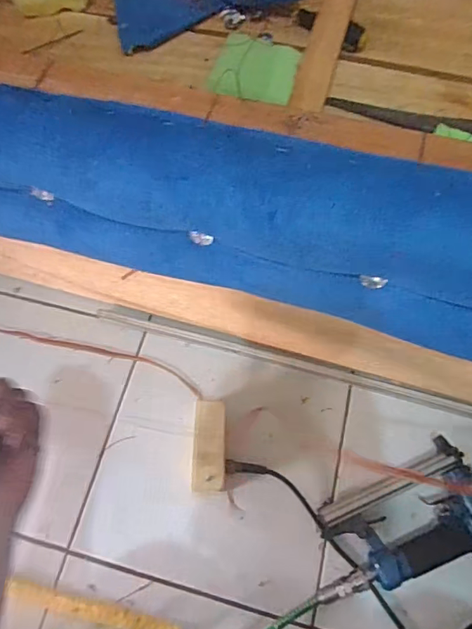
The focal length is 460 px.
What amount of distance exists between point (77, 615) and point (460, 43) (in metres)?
0.842

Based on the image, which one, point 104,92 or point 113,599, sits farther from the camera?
point 113,599

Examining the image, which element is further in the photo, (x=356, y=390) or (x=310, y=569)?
(x=356, y=390)

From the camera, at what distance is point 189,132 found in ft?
1.203

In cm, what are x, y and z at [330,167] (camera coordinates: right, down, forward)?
(7.4, -11.5, 36.4)

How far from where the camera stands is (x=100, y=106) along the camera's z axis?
0.363m

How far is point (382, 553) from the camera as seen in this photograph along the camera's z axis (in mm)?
528

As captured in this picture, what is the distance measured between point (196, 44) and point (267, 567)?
666mm

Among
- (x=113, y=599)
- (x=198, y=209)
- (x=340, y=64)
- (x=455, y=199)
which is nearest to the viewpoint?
(x=455, y=199)

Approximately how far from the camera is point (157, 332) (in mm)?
664

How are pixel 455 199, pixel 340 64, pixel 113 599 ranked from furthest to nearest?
1. pixel 340 64
2. pixel 113 599
3. pixel 455 199

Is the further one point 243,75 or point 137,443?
point 137,443

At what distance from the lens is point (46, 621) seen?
0.521 metres

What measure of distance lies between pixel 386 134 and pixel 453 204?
7.3 centimetres

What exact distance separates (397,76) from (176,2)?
0.312 m

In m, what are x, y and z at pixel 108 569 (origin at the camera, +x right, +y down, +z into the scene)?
(-0.151, 0.303, 0.547)

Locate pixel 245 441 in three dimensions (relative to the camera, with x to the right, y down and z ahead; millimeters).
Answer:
(11, 166, 608)

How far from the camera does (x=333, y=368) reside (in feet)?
2.106

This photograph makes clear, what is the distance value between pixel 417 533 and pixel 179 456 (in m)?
0.299

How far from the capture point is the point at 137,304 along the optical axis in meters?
0.649

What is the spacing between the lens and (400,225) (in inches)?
14.46

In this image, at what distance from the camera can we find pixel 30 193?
1.370ft

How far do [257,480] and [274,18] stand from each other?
0.602 metres
